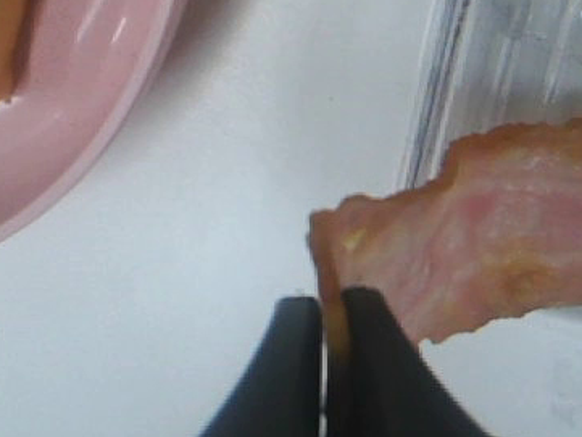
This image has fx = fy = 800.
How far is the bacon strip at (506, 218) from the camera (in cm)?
16.1
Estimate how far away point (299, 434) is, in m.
0.08
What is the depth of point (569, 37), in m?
0.17
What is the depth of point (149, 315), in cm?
21.0
